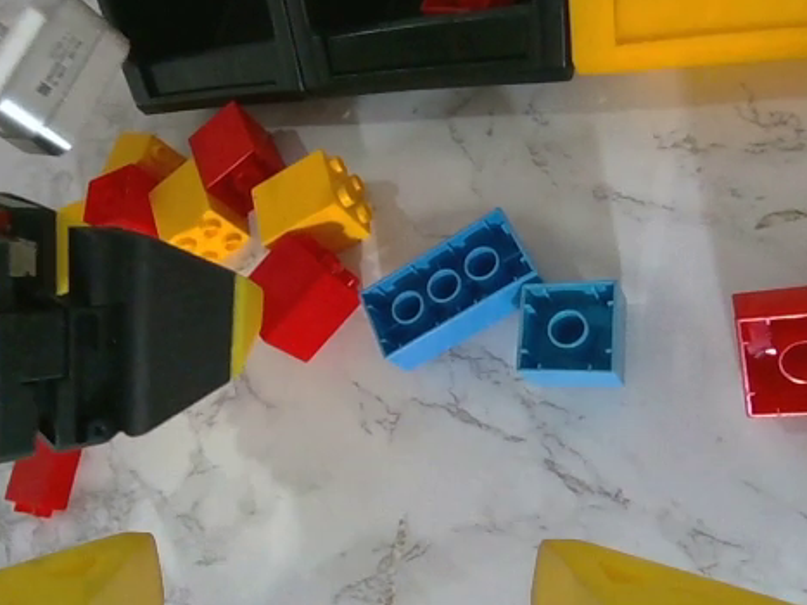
Starting at the middle of the photo, does the path to the yellow bin at (657, 2) head away from or towards the left border?
=> away from
In the picture, is moving to the yellow bin at (657, 2) from the centre a move away from or towards the left edge?
=> away from
